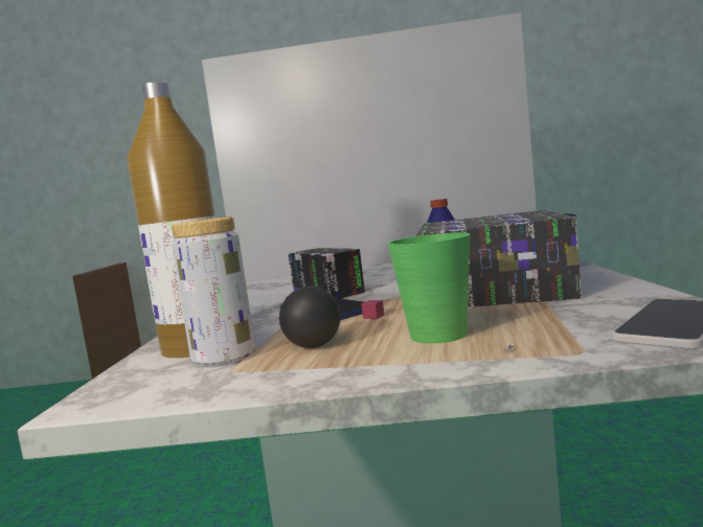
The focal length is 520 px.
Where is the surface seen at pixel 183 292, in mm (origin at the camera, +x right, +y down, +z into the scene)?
(-174, 30, 534)

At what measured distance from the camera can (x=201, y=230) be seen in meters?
0.520

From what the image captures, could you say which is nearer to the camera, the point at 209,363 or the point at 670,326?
the point at 670,326

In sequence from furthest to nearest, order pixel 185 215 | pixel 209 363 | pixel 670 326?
pixel 185 215 → pixel 209 363 → pixel 670 326

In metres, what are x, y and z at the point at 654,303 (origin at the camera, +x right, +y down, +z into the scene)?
(0.313, 0.042, 0.548)

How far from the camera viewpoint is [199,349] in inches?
21.08

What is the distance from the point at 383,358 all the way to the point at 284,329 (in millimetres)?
114

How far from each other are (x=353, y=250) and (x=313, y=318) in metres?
0.316

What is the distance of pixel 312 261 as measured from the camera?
2.790ft

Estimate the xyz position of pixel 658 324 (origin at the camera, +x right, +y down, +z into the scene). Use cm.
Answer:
(27.7, 5.5, 47.8)

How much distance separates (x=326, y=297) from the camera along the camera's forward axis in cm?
54.9

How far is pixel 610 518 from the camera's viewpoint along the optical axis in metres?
1.389

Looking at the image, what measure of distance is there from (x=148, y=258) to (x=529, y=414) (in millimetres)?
960

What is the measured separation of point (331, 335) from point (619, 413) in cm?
180.8

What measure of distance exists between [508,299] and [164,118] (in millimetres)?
460

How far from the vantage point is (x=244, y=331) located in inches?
21.56

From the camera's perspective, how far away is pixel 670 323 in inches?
18.77

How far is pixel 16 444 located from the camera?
7.666 feet

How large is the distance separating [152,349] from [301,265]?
30.8cm

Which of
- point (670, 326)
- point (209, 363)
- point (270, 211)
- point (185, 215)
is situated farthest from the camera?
point (270, 211)

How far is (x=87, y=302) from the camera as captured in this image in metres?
2.653
